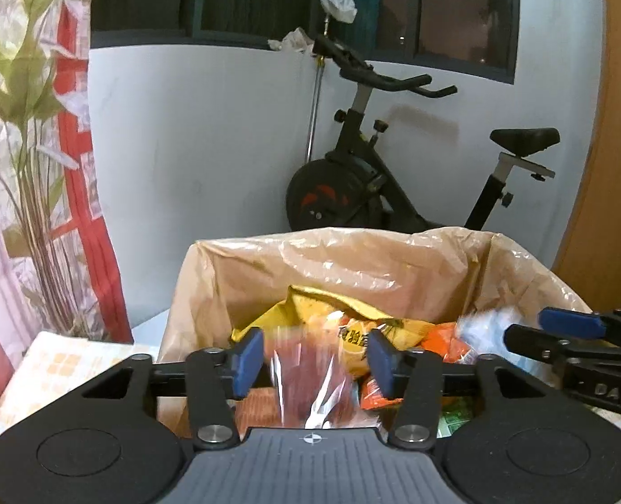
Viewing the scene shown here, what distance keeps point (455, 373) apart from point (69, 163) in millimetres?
673

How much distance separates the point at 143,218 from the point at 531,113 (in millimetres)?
1442

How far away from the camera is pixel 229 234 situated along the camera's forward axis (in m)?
1.365

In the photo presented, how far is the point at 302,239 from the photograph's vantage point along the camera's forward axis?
10.74 inches

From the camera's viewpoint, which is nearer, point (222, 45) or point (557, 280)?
point (557, 280)

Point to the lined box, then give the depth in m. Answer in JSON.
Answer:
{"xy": [213, 275], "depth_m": 0.246}

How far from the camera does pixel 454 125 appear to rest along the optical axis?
118.7cm

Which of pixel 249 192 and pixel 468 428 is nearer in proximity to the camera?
pixel 468 428

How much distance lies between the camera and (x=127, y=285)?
3.382ft

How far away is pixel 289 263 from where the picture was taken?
0.879 feet

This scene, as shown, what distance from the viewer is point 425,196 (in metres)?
1.374

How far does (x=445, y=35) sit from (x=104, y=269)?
1538 millimetres

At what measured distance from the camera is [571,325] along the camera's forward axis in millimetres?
181

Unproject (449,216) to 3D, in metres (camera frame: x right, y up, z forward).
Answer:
(0.588, 0.151, 1.325)

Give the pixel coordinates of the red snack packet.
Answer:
(310,389)

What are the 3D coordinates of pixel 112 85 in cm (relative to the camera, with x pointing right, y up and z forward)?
(-57.5, 48.4, 75.3)

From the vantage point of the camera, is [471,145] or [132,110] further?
[471,145]

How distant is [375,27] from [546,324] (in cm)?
169.8

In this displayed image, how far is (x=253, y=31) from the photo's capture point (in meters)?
1.230
